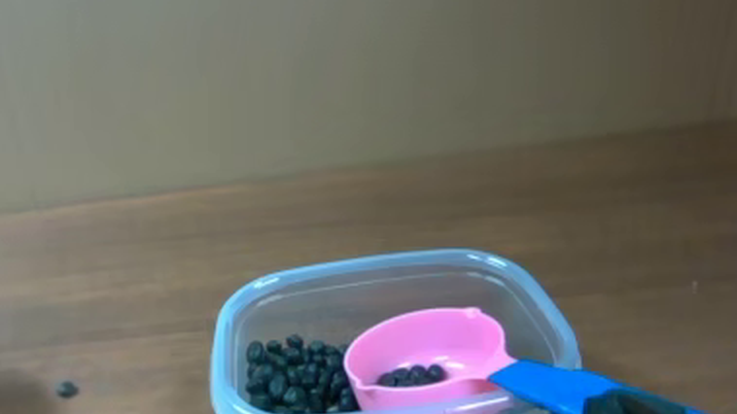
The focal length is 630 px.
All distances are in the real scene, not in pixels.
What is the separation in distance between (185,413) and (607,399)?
0.301m

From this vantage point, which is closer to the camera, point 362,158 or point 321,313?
point 321,313

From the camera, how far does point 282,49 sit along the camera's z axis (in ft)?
1.891

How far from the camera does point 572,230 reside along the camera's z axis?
509 mm

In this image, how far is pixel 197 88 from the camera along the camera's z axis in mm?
578

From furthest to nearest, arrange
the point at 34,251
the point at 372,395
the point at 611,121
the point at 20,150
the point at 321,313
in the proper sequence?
the point at 611,121, the point at 20,150, the point at 34,251, the point at 321,313, the point at 372,395

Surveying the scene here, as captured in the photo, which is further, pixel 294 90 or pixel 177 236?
pixel 294 90

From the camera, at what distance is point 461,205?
21.85 inches

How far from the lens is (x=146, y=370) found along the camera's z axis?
1.252 ft

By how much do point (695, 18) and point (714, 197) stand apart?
195mm

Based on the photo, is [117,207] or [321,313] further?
[117,207]

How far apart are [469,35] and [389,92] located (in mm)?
90

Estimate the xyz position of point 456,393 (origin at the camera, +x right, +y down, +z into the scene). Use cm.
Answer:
(3.6, 7.9, 27.7)

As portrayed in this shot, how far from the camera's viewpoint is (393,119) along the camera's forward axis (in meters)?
0.628

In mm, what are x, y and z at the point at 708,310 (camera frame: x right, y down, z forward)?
(206, 63, 414)

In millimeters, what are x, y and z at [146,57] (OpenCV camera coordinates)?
(-204, -138, 557)

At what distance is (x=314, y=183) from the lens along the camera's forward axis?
2.011 ft

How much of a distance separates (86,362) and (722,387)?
366 millimetres

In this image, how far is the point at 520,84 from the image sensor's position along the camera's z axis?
0.633 metres

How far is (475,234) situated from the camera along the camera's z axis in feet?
1.673

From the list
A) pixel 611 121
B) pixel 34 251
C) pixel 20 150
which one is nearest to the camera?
pixel 34 251

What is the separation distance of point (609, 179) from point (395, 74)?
0.213m

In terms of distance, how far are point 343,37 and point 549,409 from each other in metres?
0.429
